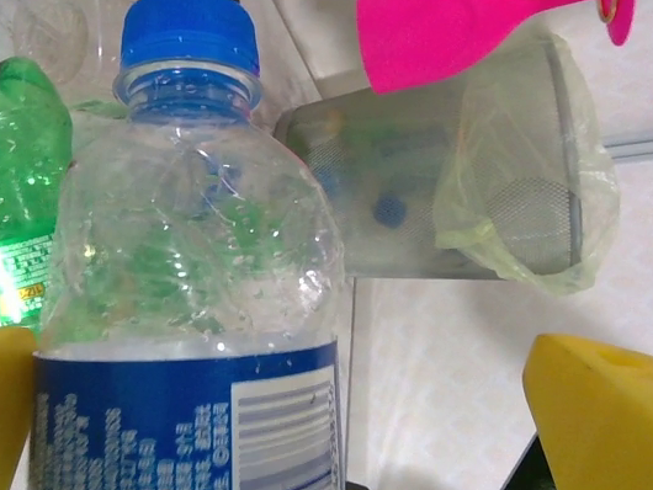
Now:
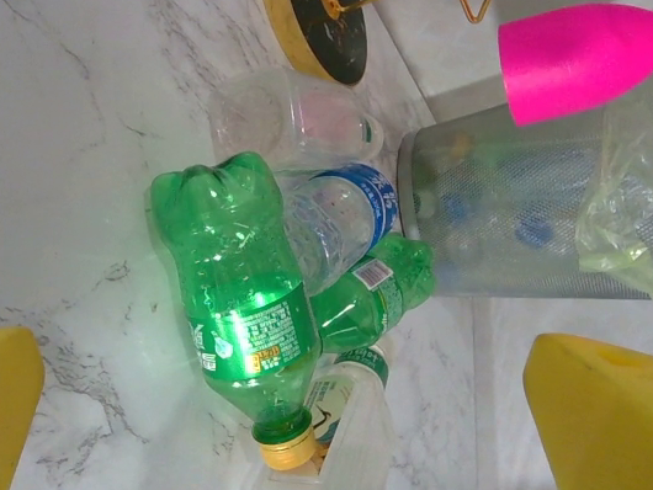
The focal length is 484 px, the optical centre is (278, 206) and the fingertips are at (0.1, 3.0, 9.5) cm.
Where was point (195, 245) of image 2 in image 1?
out of view
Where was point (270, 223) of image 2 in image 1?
[46, 144]
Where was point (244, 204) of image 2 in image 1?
[11, 118]
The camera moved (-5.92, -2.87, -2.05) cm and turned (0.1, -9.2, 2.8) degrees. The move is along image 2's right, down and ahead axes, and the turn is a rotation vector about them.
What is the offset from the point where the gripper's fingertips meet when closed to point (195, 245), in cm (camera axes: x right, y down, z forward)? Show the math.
Match in image 1: out of view, so can't triangulate
Depth by eye ≈ 21.6 cm
Right of the camera = (x - centre x) · depth / focal length = (195 - 278) · 21.6 / 484 = -3.7 cm
Down from the camera = (y - centre y) · depth / focal length = (245 - 206) · 21.6 / 484 = 1.7 cm
From the fingertips = (right, down, depth) - fingertips = (-3.7, 1.7, 21.6) - (0.1, 3.0, 9.5) = (-3.8, -1.3, 12.1) cm
Is that point where the fingertips would close? no
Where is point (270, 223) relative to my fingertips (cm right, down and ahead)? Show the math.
Match in image 1: (46, 144)
Lens distortion: small
Corrected for the turn = (46, 144) rotated by (-0.1, 9.2, -2.8) degrees = (133, 157)
Parallax in x = 133 - 270 = -137 px
Pixels from centre = 133 - 278 = -145 px
Depth = (focal length · move right - pixels from centre · move ahead) / parallax = (484 · (-5.92) - (-145) · (-2.05)) / (-137) = (-2865.28 - 297.25) / (-137) = -3162.53 / (-137) = 23.1 cm
Right of the camera = (x - centre x) · depth / focal length = (270 - 278) · 23.1 / 484 = -0.4 cm
Down from the camera = (y - centre y) · depth / focal length = (223 - 206) · 23.1 / 484 = 0.8 cm
From the fingertips = (right, down, depth) - fingertips = (-0.4, 0.8, 23.1) - (0.1, 3.0, 9.5) = (-0.5, -2.2, 13.6) cm
Is that point where the fingertips would close? no
